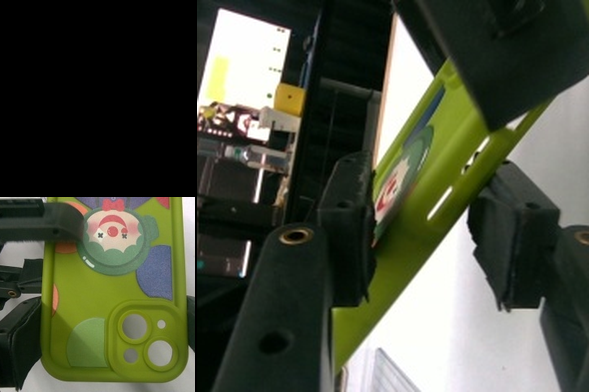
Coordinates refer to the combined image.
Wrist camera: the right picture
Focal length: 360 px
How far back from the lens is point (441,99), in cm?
about 12.4 centimetres
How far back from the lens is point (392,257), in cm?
about 11.1 centimetres
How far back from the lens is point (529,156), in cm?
about 19.6 centimetres
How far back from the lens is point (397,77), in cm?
about 46.5 centimetres
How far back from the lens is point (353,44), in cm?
about 228.5 centimetres
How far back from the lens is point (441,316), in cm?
about 25.9 centimetres
